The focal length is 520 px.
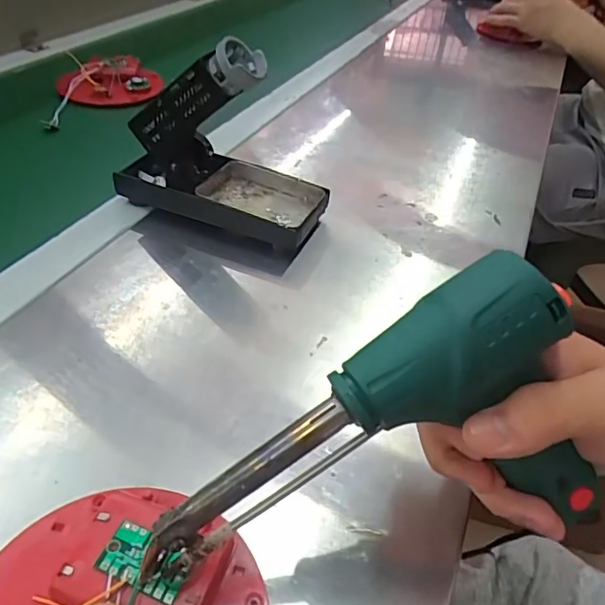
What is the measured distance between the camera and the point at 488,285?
19.0 cm

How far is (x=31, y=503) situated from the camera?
251mm

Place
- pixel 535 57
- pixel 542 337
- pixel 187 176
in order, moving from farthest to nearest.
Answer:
pixel 535 57
pixel 187 176
pixel 542 337

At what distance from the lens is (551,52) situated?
3.339 feet

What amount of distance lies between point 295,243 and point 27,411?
213mm

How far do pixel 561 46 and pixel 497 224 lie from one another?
0.753 m

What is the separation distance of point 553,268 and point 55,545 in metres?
1.046

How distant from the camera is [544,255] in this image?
1031 millimetres

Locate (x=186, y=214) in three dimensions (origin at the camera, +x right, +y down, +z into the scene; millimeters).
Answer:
(-96, -73, 435)

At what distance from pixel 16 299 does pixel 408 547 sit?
0.296m

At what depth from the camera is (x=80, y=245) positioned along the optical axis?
409 mm

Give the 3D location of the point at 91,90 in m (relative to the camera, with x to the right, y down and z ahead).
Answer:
(-0.255, -0.256, 0.634)

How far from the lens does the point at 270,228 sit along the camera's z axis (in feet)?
1.332

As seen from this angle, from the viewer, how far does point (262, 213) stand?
17.38 inches

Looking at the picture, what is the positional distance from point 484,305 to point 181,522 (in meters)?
0.135

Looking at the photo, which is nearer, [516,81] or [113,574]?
[113,574]

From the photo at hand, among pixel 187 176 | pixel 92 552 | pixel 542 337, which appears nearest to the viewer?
pixel 542 337

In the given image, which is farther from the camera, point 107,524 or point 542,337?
point 107,524

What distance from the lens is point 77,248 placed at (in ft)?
1.334

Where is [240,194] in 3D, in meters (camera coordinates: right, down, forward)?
(-0.054, -0.094, 0.456)

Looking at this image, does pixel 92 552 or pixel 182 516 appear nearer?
pixel 182 516

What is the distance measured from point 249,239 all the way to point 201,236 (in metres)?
0.045

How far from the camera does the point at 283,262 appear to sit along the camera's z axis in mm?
413
